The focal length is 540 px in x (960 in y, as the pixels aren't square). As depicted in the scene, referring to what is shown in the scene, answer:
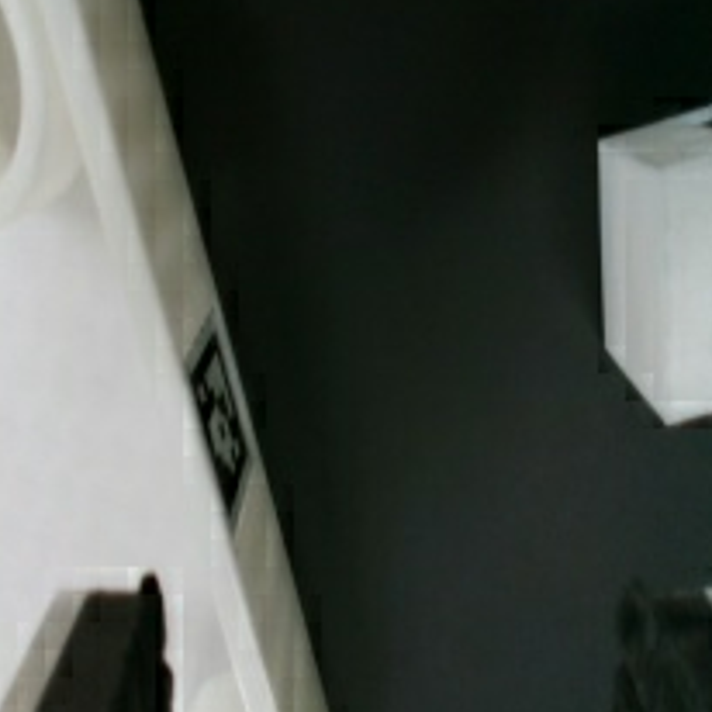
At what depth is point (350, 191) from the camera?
0.440ft

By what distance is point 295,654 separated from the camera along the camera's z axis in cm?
14.2

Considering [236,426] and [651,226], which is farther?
[236,426]

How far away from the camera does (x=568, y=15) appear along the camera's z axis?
0.417 ft

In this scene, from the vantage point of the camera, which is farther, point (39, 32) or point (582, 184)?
point (582, 184)

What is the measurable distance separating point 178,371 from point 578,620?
116mm

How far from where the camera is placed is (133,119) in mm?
111

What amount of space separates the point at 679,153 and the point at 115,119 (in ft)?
0.37

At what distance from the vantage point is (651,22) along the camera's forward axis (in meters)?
0.13

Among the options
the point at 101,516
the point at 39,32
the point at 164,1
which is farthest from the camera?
the point at 101,516

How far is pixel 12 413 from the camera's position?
0.14m

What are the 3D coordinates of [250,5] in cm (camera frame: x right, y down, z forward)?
(-2.5, -4.6, 12.6)

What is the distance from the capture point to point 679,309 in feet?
0.36

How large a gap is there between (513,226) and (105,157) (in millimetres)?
92

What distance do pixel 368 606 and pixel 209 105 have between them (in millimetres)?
87

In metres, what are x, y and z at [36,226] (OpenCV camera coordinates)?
(-0.079, -0.018, 0.135)

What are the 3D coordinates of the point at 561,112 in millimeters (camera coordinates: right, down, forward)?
(49, -33, 131)

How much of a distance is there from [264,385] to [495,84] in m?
0.07

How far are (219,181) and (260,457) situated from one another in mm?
42

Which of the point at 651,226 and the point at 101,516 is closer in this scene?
the point at 651,226

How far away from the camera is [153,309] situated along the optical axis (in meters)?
0.11

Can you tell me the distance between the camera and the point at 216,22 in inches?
5.00

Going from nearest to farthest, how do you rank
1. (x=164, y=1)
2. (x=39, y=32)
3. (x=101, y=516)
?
(x=39, y=32), (x=164, y=1), (x=101, y=516)
